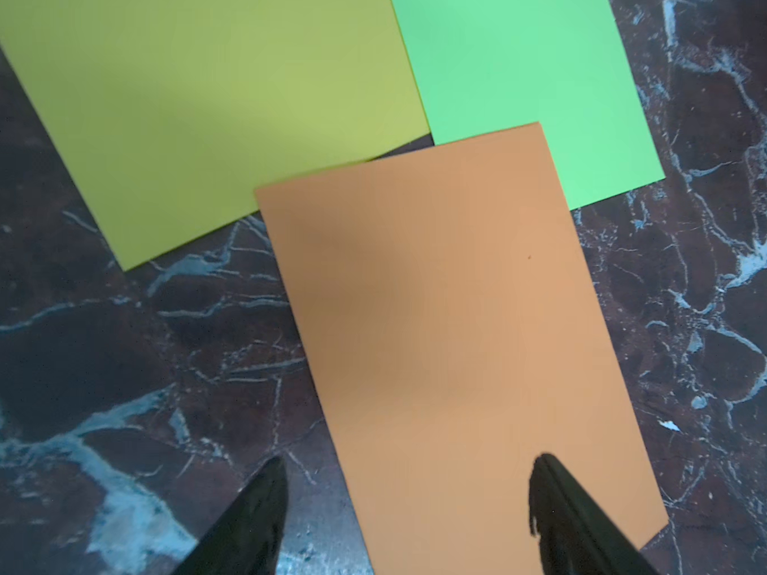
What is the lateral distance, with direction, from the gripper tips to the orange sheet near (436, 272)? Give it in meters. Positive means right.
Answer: 0.012
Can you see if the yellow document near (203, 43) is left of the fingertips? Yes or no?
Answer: Yes.
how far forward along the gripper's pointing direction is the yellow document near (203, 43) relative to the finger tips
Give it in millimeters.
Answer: 106
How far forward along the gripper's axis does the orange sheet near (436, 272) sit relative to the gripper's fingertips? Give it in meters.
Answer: 0.088
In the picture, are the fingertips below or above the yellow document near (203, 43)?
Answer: Below.
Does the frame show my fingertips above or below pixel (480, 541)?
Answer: Above.
